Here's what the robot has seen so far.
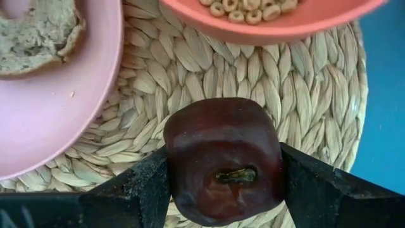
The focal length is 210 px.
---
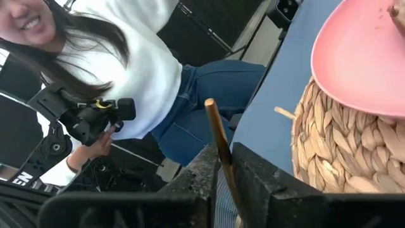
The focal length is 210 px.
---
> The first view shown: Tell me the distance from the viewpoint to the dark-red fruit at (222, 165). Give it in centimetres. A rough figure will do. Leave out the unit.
8
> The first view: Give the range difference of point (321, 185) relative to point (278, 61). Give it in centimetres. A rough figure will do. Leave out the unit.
-9
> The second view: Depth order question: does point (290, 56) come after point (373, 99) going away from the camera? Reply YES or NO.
YES
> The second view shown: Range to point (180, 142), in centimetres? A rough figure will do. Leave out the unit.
70
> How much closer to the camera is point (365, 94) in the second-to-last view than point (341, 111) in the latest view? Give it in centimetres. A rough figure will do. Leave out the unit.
5
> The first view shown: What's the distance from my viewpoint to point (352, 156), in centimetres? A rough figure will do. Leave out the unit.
15
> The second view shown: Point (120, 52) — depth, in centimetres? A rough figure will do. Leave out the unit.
61
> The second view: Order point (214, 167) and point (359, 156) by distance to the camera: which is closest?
point (214, 167)
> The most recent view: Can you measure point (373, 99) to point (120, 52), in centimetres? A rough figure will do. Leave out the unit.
62
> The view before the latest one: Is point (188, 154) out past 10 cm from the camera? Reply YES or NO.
NO
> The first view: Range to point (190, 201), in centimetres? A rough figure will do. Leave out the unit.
8
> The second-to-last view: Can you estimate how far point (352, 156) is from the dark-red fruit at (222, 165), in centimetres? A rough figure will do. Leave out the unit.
12
